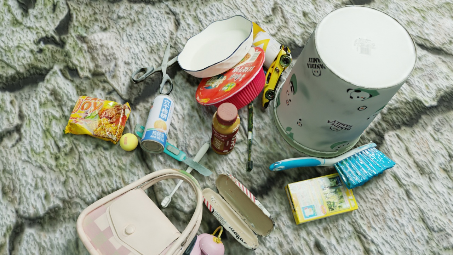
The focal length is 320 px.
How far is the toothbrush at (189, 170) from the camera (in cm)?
73.1
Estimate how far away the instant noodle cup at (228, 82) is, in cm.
76.3
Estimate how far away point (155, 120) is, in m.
0.717
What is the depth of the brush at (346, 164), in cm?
69.2
